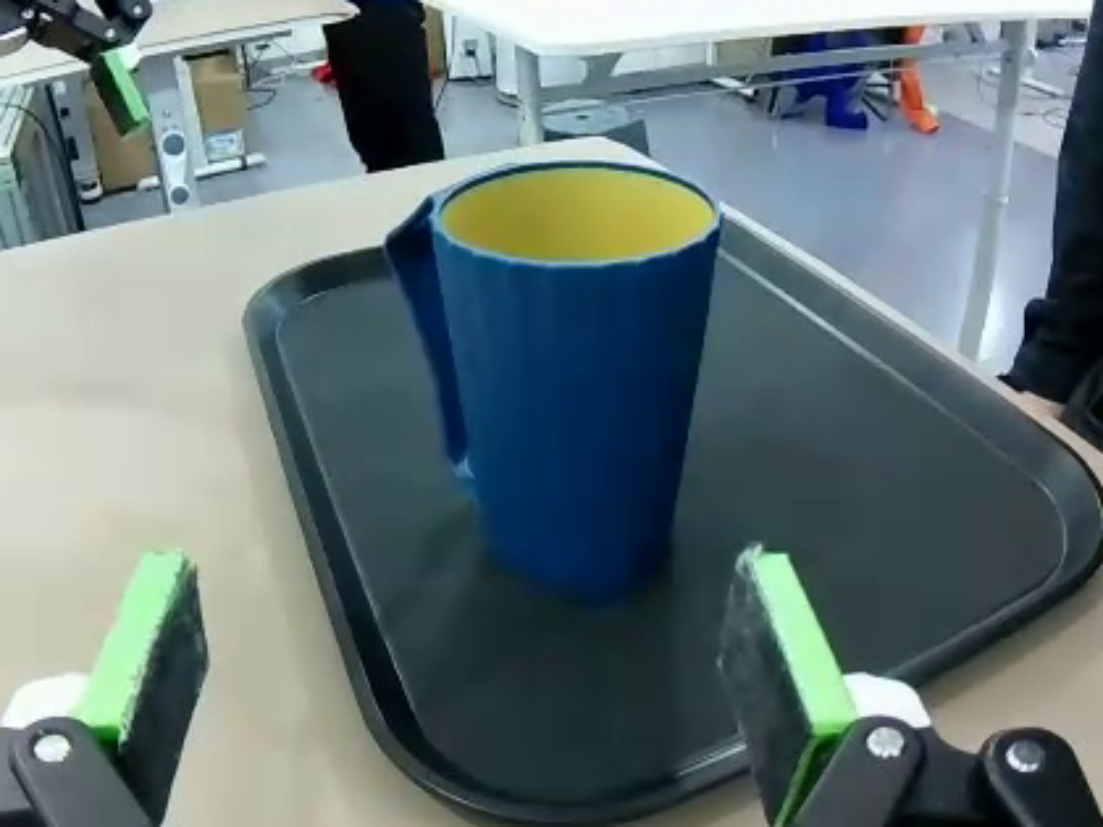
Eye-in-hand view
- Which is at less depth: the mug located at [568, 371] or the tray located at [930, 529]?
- Going with the mug.
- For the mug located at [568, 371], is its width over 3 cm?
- yes
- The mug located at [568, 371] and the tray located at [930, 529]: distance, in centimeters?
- Just about 15.3 cm.
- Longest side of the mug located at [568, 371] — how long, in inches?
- Somewhere around 5.2 in.
